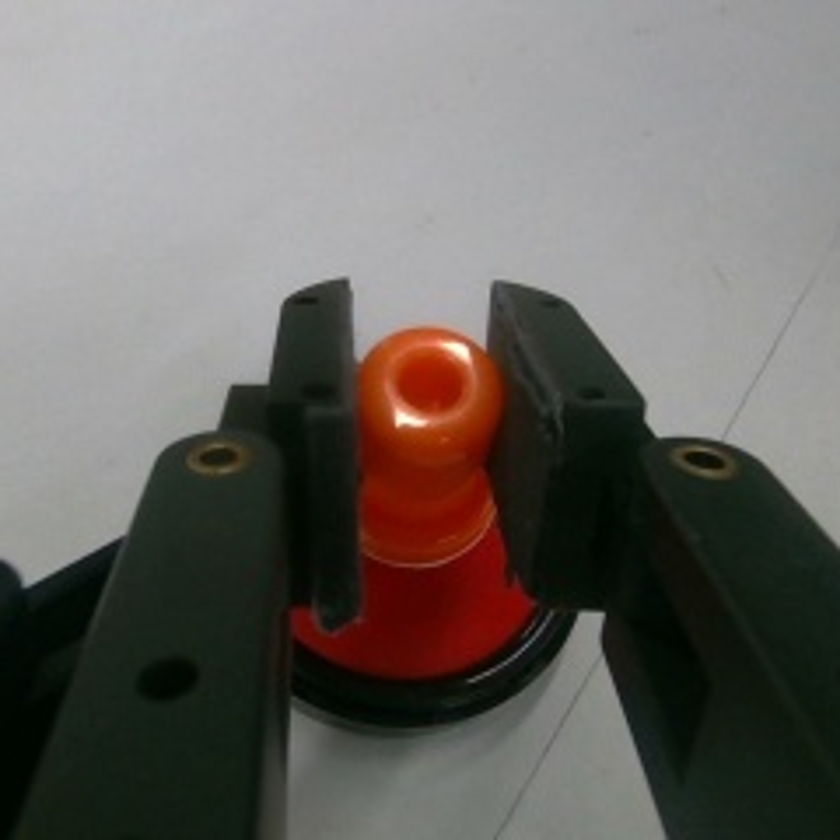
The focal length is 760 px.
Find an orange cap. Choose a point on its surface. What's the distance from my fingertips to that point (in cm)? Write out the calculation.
Where the fingertips would meet: pixel (400, 387), depth ~ 10.8 cm
Orange cap: pixel (425, 376), depth ~ 10.2 cm
Forward = object depth - fingertip depth = 10.2 - 10.8 = -0.6 cm
Right of the fingertips ~ 0.3 cm
Down from the fingertips ~ -0.1 cm
Distance = sqrt(forward**2 + right**2 + down**2) = sqrt((-0.6)**2 + 0.3**2 + (-0.1)**2) = 0.7 cm
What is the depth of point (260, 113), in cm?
20.6
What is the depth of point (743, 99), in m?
0.238
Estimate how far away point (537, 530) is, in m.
0.084
